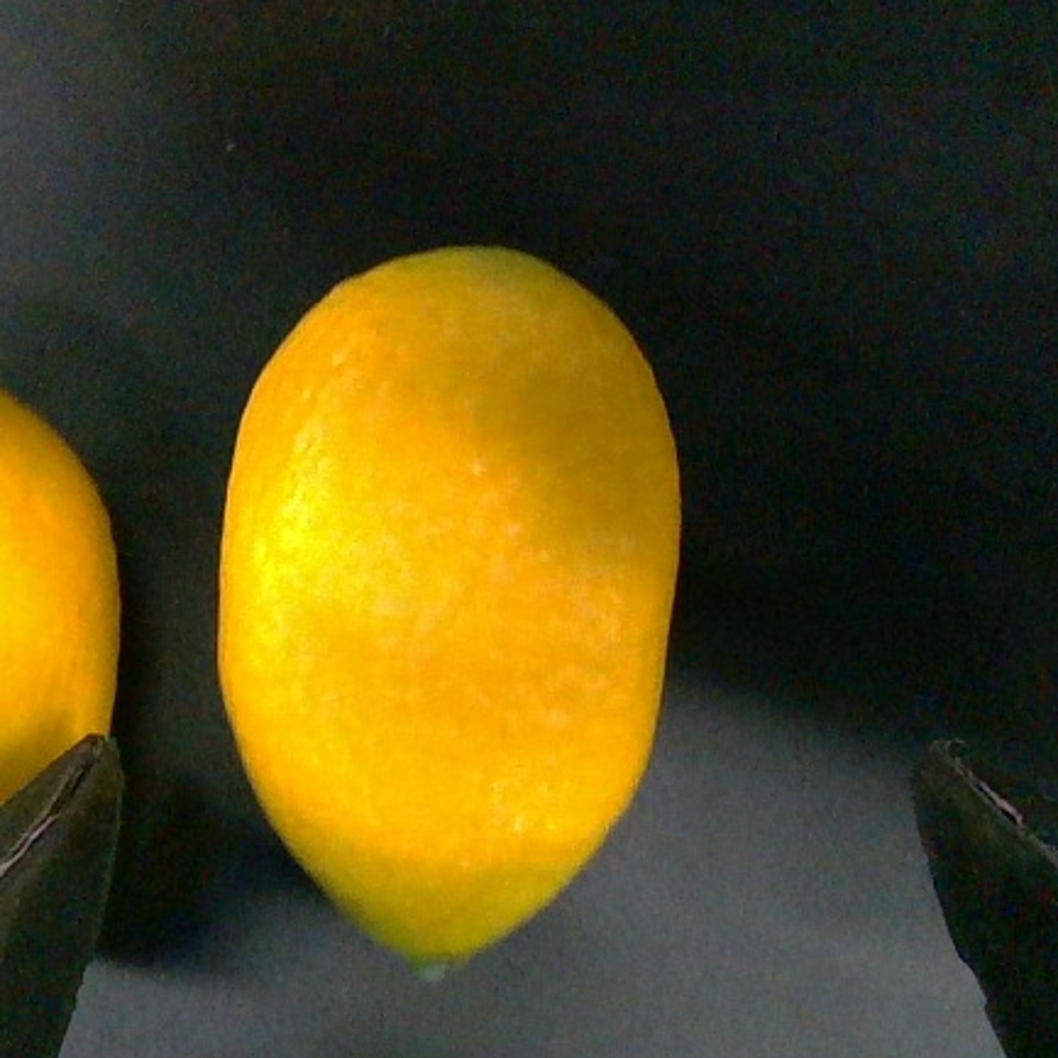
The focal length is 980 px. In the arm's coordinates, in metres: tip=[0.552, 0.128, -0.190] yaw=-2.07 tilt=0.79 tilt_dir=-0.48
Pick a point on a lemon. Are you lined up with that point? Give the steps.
Lemon: pixel (450, 594)
Where the gripper would land if it went straight down: (505, 775)
Gap right in the image ≈ -0.006 m
Gap up in the image ≈ 0.016 m
Image right, in the arm's axes = (cos(yaw), sin(yaw)) = (cos(-2.07), sin(-2.07)) = (-0.479, -0.878)
Image up, in the arm's axes = (-sin(yaw), cos(yaw)) = (0.878, -0.479)
Move = gap right × image right + gap up × image up = -0.006 × (-0.479, -0.878) + 0.016 × (0.878, -0.479) = (0.017, -0.002) m
New position = tip + move = (0.552, 0.128) + (0.017, -0.002) = (0.569, 0.126) m
Distance to move = √(0.017² + (-0.002)²) = 0.017 m
Lined up (within 0.02 m)? 0.017 < 0.02, so yes
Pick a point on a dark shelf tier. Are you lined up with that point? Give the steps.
Dark shelf tier: pixel (871, 252)
Where the gripper would land if it went straight down: (505, 775)
Gap right in the image ≈ 0.057 m
Gap up in the image ≈ 0.079 m
Image right, in the arm's axes = (cos(yaw), sin(yaw)) = (cos(-2.07), sin(-2.07)) = (-0.479, -0.878)
Image up, in the arm's axes = (-sin(yaw), cos(yaw)) = (0.878, -0.479)
Move = gap right × image right + gap up × image up = 0.057 × (-0.479, -0.878) + 0.079 × (0.878, -0.479) = (0.042, -0.088) m
New position = tip + move = (0.552, 0.128) + (0.042, -0.088) = (0.594, 0.040) m
Distance to move = √(0.042² + (-0.088)²) = 0.098 m
Lined up (within 0.02 m)? 0.098 ≥ 0.02, so no
